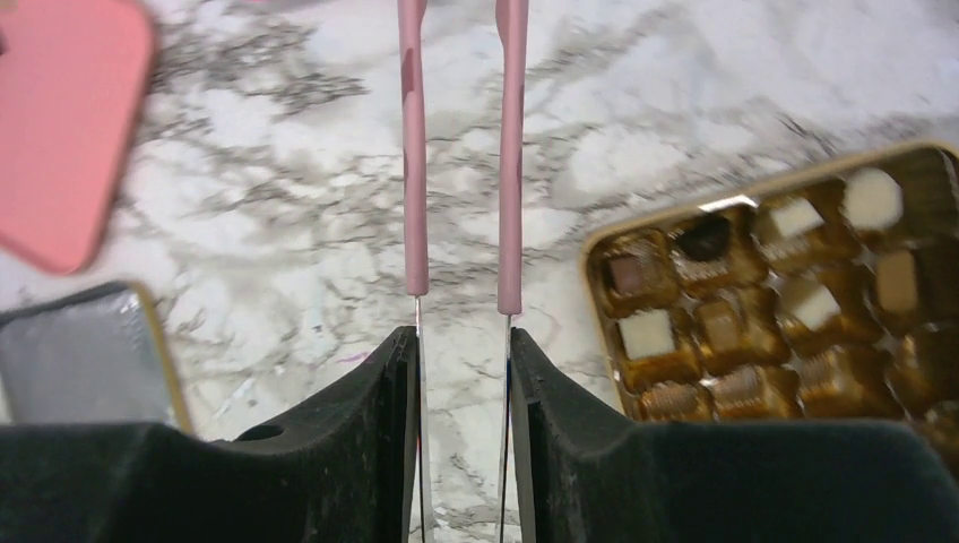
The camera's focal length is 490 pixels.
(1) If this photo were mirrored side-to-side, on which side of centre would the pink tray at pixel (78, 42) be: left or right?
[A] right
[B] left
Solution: A
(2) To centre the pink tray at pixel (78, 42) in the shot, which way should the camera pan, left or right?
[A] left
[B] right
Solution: A
